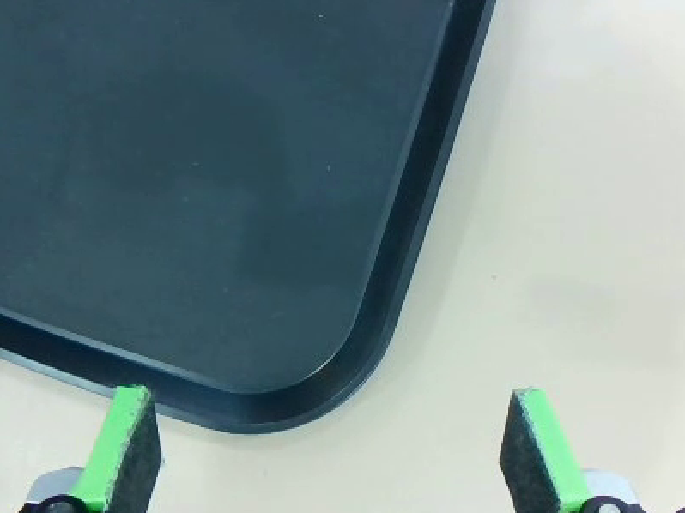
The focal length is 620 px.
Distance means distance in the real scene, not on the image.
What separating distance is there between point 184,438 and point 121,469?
0.153 meters

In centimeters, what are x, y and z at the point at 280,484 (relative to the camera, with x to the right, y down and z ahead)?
(-2.7, 10.1, 26.2)

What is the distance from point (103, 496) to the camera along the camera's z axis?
3.89 inches

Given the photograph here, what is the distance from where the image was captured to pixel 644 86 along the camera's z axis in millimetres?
275

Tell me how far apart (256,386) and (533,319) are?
127 millimetres

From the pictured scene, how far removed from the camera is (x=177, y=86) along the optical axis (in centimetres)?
24.2

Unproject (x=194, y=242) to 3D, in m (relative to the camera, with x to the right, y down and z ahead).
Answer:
(-0.060, -0.005, 0.247)

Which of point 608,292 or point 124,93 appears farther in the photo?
point 608,292

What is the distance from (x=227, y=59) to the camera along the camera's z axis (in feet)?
0.800

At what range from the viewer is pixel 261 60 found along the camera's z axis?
246 millimetres

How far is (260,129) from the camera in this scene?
0.813 feet

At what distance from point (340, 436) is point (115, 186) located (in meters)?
0.143

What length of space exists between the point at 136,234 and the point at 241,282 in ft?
0.155

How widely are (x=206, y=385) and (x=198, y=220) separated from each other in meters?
0.068

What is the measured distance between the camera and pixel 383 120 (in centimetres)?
25.5

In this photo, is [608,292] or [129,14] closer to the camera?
[129,14]

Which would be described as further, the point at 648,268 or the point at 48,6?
the point at 648,268

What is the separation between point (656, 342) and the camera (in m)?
0.285

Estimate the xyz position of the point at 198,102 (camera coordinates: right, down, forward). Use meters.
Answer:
(-0.059, -0.063, 0.243)

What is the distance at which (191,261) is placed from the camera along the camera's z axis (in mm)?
247

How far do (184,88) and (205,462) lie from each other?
0.524 feet
